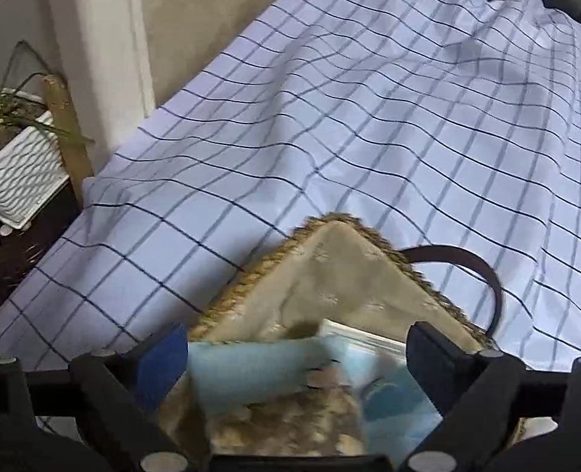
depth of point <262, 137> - 15.3 in
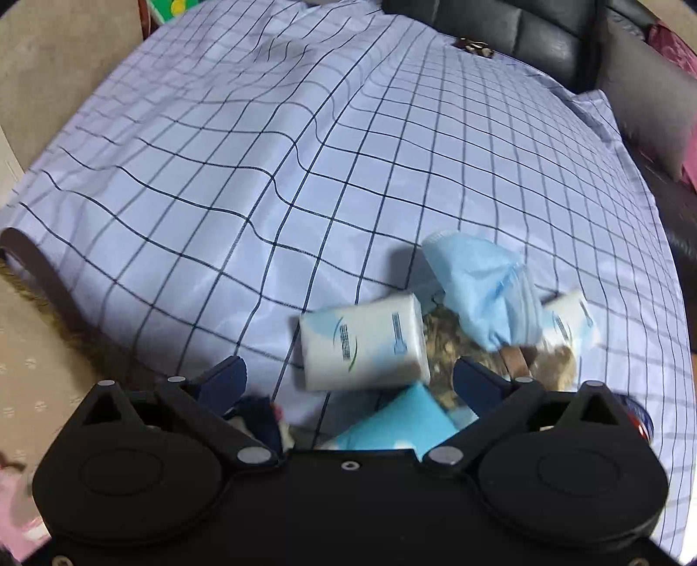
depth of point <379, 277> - 9.3 in
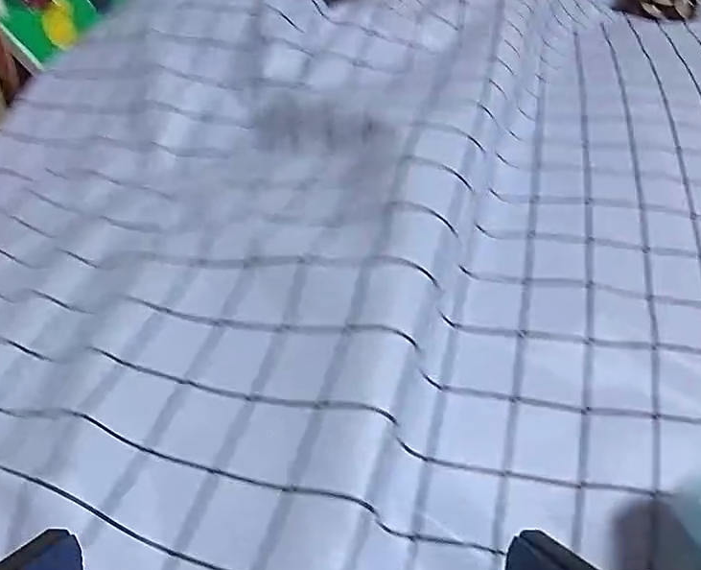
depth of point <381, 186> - 15.2 in
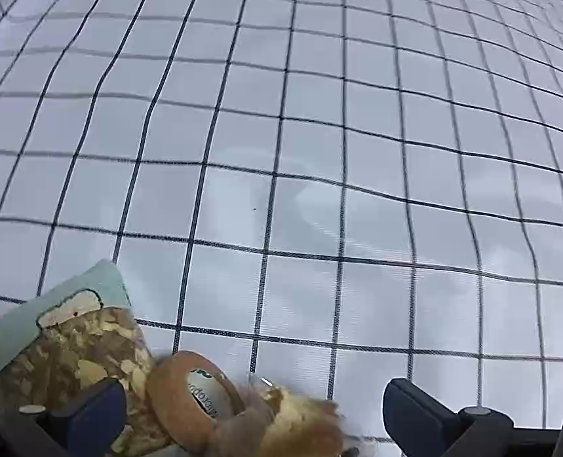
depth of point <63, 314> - 6.9 in
